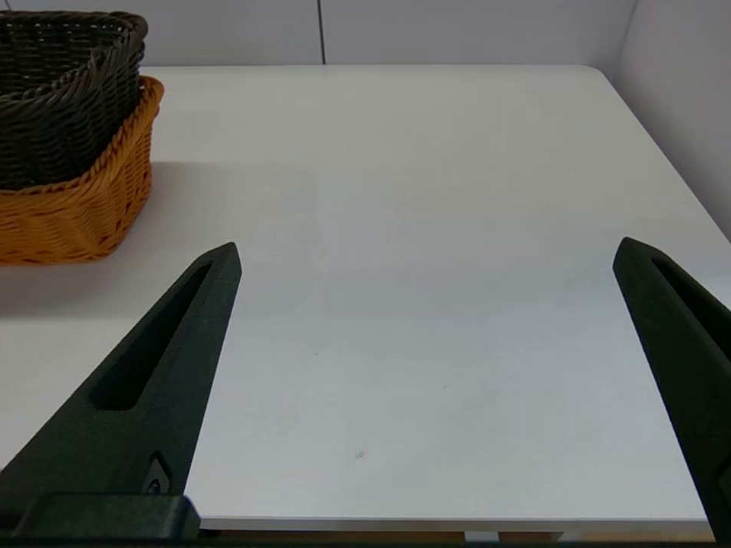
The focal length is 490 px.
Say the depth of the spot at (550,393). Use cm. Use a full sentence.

The camera's distance to the spot at (550,393) comes out to 31.0 centimetres.

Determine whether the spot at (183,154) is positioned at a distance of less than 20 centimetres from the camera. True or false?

False.

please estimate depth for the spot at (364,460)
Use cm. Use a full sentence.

The z-distance from the camera to the spot at (364,460) is 28.5 centimetres.

